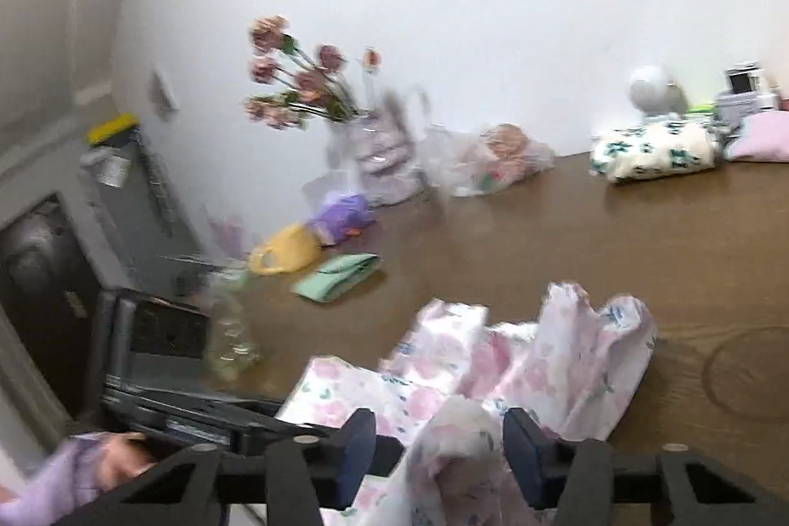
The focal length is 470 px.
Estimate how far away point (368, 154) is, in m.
1.076
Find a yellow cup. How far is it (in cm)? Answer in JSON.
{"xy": [295, 248], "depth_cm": 93.9}
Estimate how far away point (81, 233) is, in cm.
316.2
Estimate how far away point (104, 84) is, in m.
2.786
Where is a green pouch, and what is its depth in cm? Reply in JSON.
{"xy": [340, 273], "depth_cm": 66.8}
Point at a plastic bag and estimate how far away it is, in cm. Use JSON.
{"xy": [462, 163], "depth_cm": 82.5}
